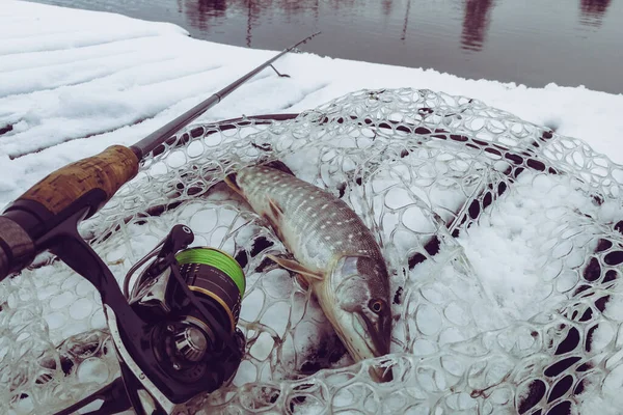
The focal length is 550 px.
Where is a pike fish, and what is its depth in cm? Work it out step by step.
Position in the image: (327, 254)
Endpoints: (263, 167), (389, 379)
Span in pixels = sqrt((389 - 263)^2 + (379 - 167)^2) = 247 px
Real span ≈ 29.0 cm
Distance = focal length * real span / span in pixels = 550 * 29.0 / 247 = 64.6 cm
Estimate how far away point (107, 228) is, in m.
0.68
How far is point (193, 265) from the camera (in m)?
0.51
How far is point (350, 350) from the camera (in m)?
0.56
